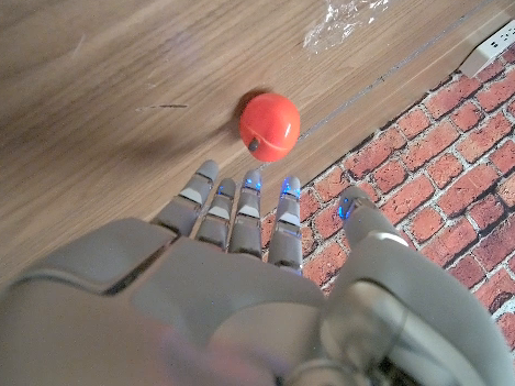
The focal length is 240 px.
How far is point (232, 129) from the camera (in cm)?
24.8
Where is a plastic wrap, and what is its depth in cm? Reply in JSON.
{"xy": [356, 6], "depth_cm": 21.9}
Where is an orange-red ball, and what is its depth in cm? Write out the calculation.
Pixel: (270, 120)
Edge pixels: (239, 127), (299, 127)
Size in pixels = 299 - 239 = 60 px
Physical size ~ 5.4 cm
Depth = focal length * physical size / size in pixels = 240 * 5.4 / 60 = 21.6 cm
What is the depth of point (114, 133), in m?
0.168
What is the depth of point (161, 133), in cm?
19.4
